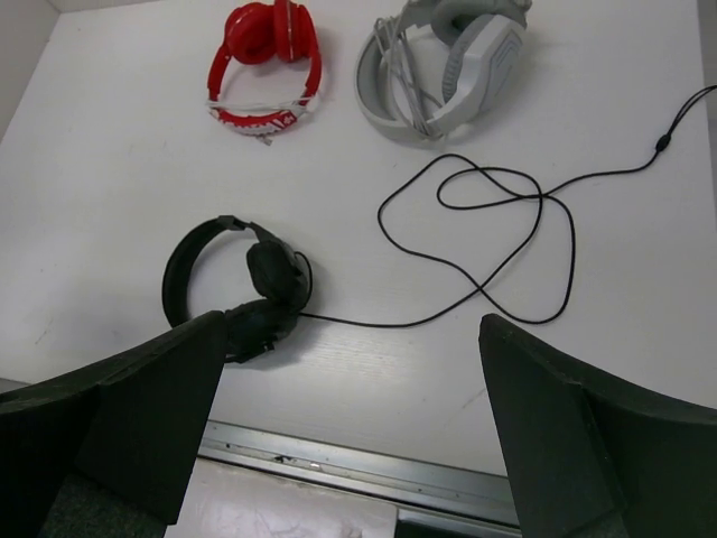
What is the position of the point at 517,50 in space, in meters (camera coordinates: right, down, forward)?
(0.172, -0.248, 0.503)

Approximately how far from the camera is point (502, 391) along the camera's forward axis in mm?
123

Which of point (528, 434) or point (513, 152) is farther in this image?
point (513, 152)

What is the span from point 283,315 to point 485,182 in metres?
0.283

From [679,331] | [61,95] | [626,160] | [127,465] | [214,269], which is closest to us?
[127,465]

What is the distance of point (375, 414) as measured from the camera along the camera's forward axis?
473 millimetres

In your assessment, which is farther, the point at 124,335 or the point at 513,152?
the point at 124,335

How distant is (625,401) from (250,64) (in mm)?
709

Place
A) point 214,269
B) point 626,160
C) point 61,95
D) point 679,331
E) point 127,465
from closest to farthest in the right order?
point 127,465 < point 679,331 < point 626,160 < point 214,269 < point 61,95

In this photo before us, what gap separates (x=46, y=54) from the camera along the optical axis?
2.753ft

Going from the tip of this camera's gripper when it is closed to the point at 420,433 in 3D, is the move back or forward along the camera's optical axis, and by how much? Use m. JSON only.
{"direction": "forward", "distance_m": 0.307}

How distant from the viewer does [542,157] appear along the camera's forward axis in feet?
1.702

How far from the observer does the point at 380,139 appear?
22.99 inches

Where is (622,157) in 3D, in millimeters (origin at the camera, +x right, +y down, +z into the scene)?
(289, -123, 495)

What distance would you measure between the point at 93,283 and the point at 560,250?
626 mm

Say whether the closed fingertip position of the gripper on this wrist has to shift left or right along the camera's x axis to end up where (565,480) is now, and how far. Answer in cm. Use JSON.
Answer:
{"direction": "right", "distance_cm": 4.4}

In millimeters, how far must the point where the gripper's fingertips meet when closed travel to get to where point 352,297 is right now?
374

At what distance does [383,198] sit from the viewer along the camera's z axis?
554 mm

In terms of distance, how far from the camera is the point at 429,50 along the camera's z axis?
60.2 centimetres

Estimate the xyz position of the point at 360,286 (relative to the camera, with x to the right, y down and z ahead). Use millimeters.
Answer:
(-10, 24, 525)

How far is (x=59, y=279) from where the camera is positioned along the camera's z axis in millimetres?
647

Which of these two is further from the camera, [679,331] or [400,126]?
[400,126]

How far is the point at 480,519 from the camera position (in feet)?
1.371

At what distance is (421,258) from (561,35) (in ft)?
1.151

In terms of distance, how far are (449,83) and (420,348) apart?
0.997 feet

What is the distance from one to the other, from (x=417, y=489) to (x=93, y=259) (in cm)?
55.0

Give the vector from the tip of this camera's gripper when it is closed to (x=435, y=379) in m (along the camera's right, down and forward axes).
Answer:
(0.077, 0.102, 0.320)
